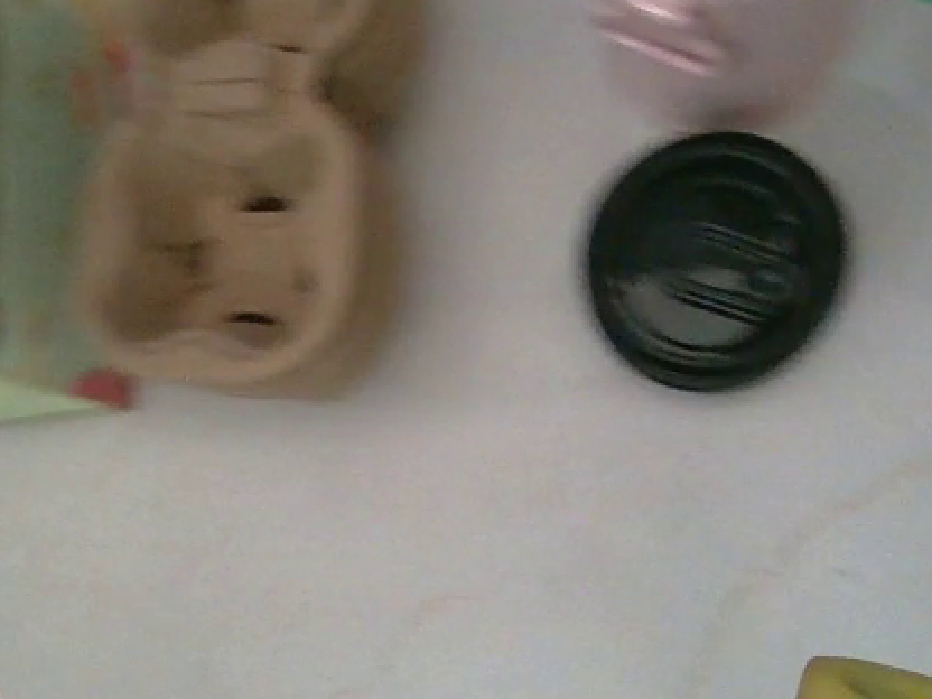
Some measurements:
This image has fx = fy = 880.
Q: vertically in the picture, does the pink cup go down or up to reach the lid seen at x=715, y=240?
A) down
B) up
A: A
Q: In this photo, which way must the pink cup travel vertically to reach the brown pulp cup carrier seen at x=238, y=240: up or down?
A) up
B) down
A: B
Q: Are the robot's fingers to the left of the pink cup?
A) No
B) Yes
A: B
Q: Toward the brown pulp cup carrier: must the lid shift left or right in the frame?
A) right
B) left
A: B
